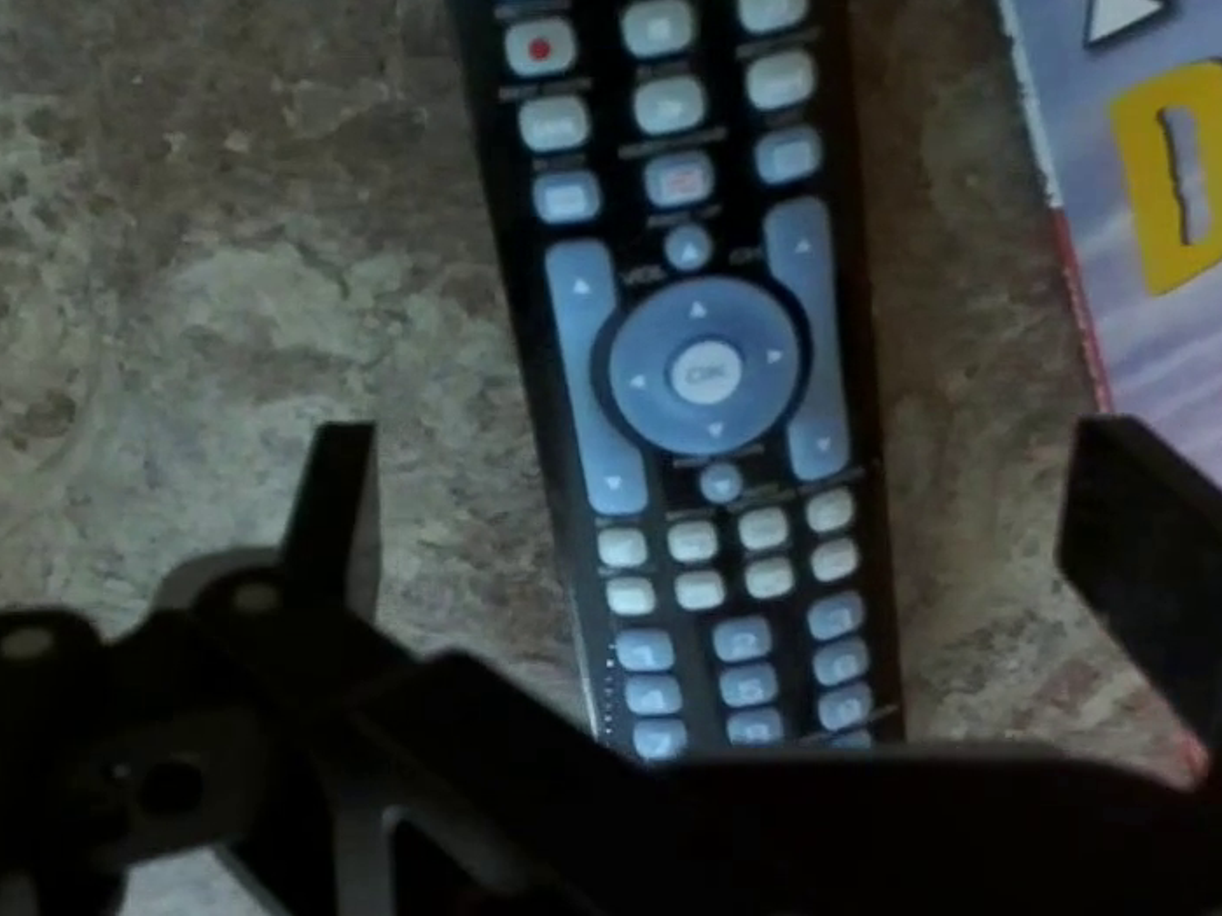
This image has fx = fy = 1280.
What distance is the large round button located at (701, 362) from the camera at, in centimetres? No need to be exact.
16 centimetres.
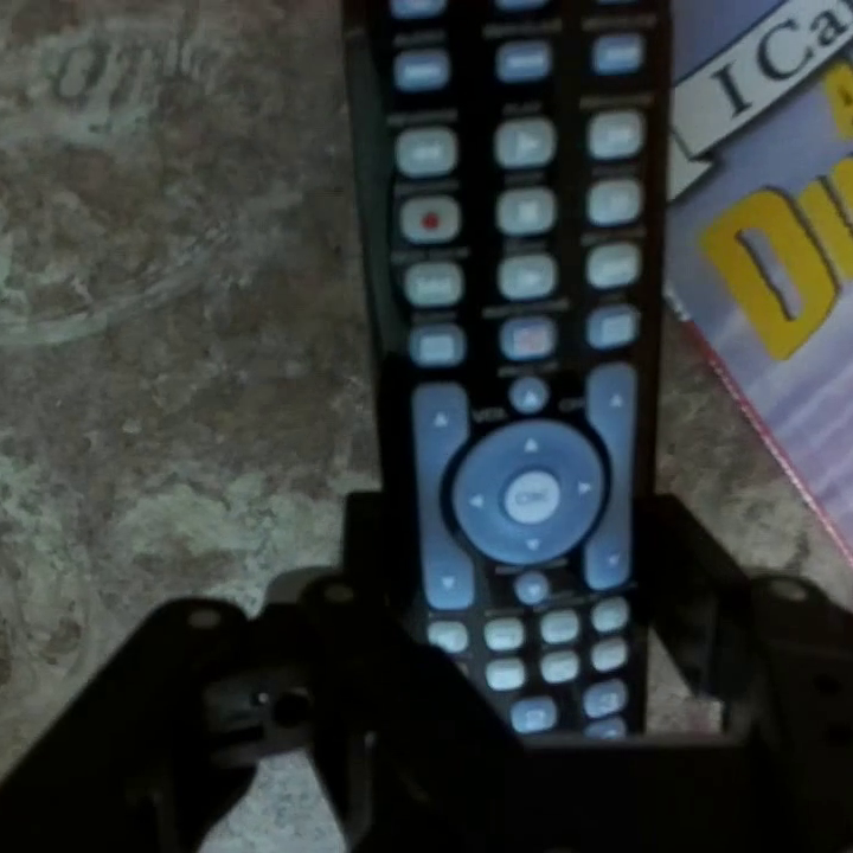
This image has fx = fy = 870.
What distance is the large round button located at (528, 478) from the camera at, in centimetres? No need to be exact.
14 centimetres.
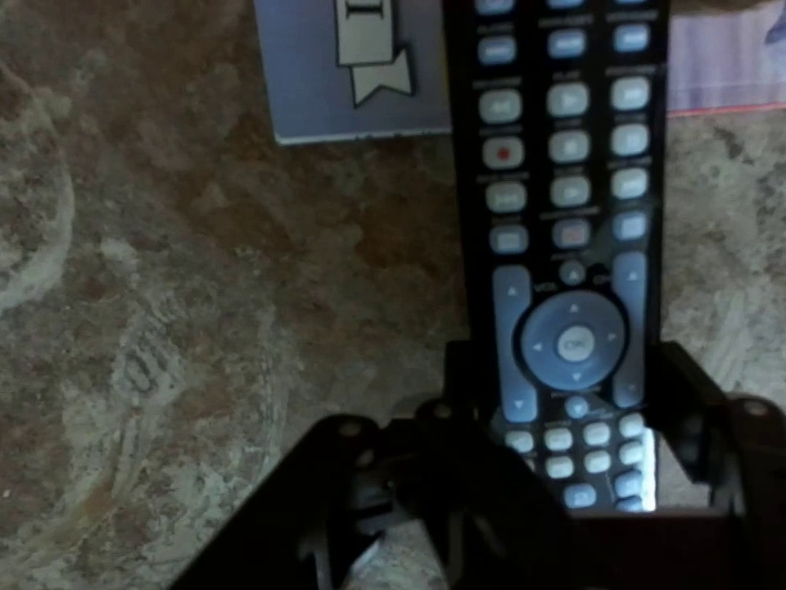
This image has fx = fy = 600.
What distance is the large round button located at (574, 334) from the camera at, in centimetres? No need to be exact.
14 centimetres.
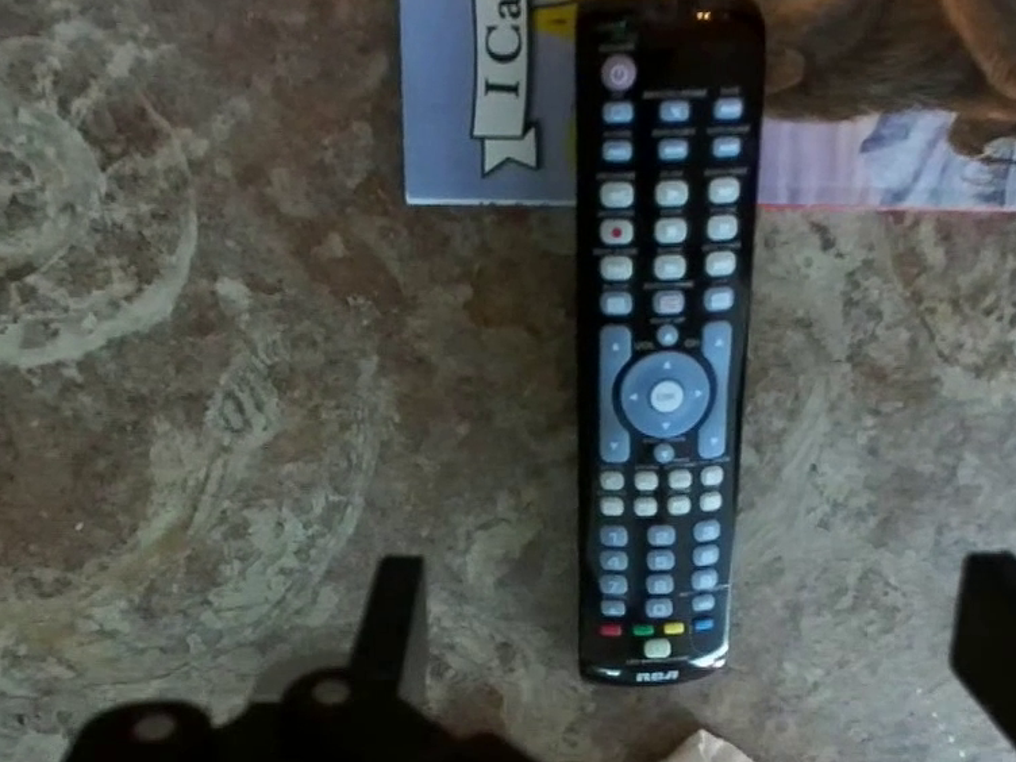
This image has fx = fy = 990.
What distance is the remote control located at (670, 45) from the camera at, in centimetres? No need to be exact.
23 centimetres.
